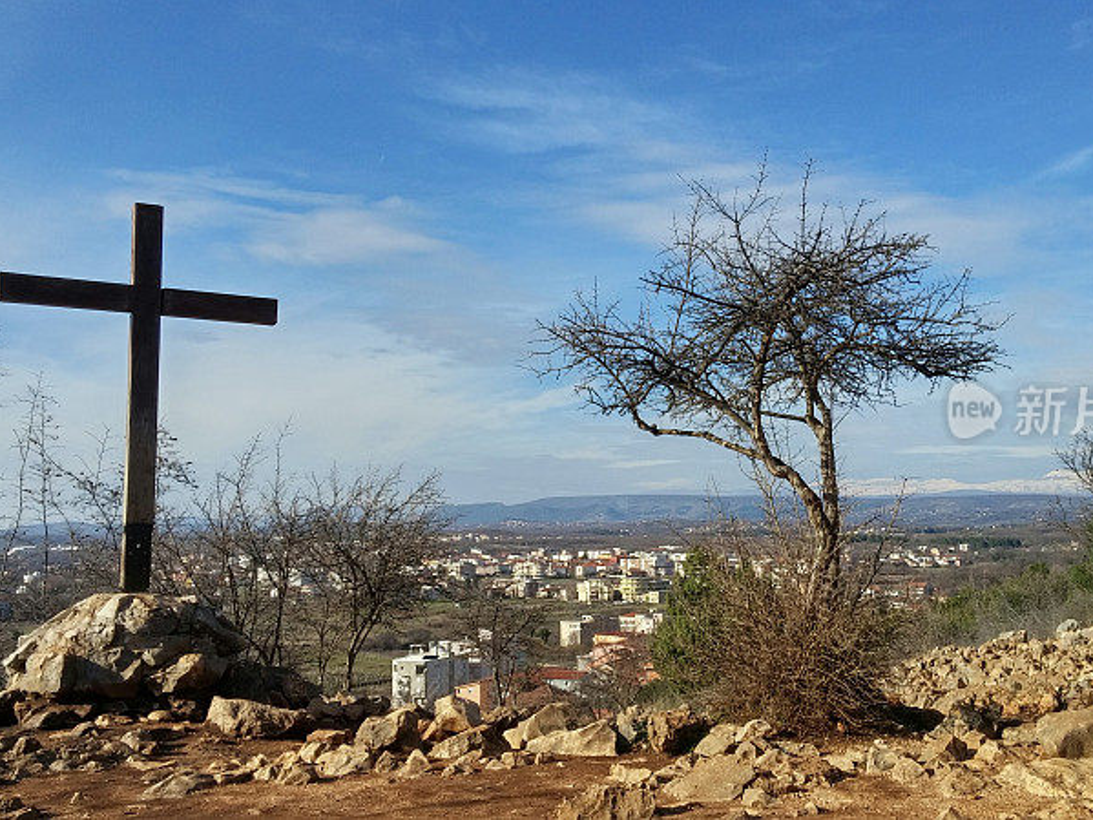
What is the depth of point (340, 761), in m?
5.75
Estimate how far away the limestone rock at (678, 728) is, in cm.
624.6
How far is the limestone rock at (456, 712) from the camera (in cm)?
650.8
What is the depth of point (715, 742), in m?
5.80
